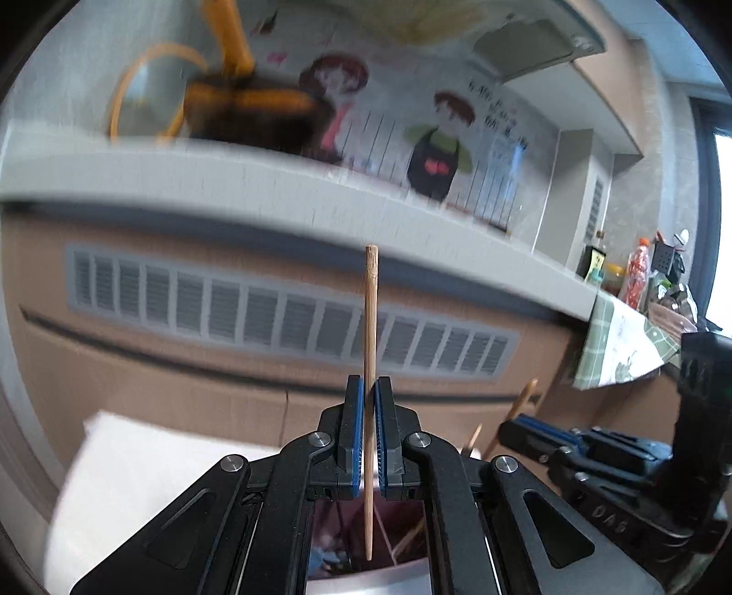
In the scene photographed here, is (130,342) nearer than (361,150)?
Yes

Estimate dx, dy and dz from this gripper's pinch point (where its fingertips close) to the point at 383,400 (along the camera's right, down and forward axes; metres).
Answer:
(0.006, -0.002, -0.031)

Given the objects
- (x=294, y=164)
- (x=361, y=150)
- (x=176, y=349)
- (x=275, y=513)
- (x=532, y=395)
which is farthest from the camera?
(x=361, y=150)

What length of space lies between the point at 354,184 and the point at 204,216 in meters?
0.13

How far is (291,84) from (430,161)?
0.59 meters

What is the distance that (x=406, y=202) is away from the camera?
0.753ft

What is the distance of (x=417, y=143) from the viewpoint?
750 millimetres

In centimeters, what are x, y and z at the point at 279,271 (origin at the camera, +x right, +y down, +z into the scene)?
(-8.0, -3.5, 24.7)

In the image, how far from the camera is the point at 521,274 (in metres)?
0.29

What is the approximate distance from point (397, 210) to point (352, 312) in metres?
0.11

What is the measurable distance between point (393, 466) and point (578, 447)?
0.436 ft

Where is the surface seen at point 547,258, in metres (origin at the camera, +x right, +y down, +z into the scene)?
(0.696, -0.197, 0.918)

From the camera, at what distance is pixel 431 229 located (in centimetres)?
24.4

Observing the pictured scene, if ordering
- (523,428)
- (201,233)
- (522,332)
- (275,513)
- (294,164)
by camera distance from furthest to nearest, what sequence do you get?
(522,332), (201,233), (294,164), (523,428), (275,513)

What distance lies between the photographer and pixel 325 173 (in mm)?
203

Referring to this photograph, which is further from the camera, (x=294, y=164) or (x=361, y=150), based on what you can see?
(x=361, y=150)

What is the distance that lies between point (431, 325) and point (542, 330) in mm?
205

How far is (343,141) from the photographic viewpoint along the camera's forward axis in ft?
2.31

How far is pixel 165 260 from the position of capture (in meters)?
0.21

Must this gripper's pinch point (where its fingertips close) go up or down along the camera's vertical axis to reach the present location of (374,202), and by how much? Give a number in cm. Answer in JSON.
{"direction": "up", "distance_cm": 12.4}

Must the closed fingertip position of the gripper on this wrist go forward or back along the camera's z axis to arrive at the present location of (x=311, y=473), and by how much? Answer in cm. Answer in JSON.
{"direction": "back", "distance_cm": 6.2}

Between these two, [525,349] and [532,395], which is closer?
[525,349]

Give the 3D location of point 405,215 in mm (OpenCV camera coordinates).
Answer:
(33, -81, 233)

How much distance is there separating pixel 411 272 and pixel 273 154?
0.33 m

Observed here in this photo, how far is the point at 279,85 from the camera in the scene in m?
0.29

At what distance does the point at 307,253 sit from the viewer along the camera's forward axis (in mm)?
248

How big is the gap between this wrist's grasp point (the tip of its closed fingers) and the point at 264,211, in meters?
0.15
